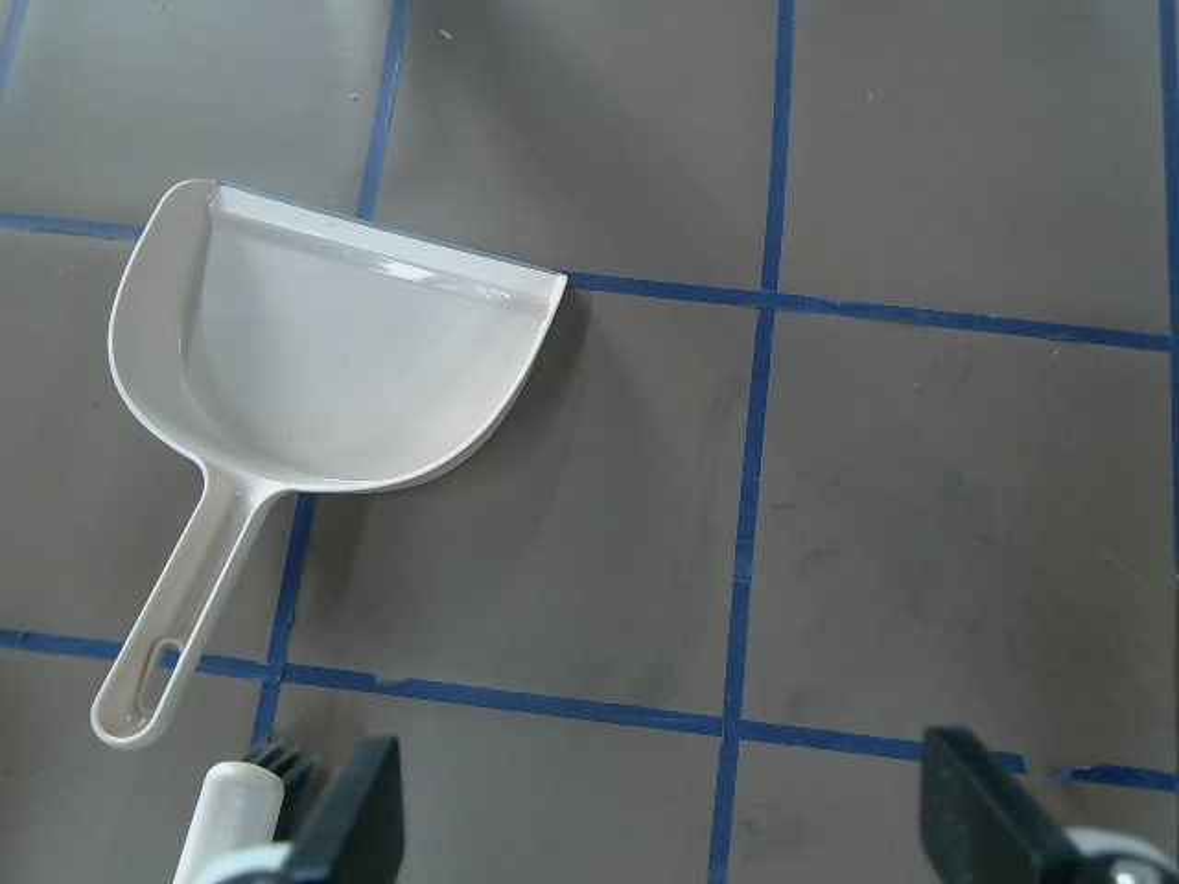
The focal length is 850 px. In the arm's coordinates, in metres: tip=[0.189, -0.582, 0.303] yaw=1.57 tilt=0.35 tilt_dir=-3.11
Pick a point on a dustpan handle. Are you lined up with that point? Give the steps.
Dustpan handle: pixel (137, 698)
Spot straight below the gripper: (627, 697)
Offset right in the picture ~ -0.243 m
Offset up in the picture ~ 0.005 m
Picture right, in the arm's axes = (cos(yaw), sin(yaw)) = (cos(1.57), sin(1.57)) = (0.001, 1.000)
Picture up, in the arm's axes = (-sin(yaw), cos(yaw)) = (-1.000, 0.001)
Move = offset right * picture right + offset up * picture up = -0.243 * (0.001, 1.000) + 0.005 * (-1.000, 0.001) = (-0.005, -0.243) m
Target = tip + move = (0.189, -0.582) + (-0.005, -0.243) = (0.184, -0.825) m
Length of the move = sqrt((-0.005)**2 + (-0.243)**2) = 0.243 m
Lined up (within 0.02 m)? 0.243 >= 0.02, so no
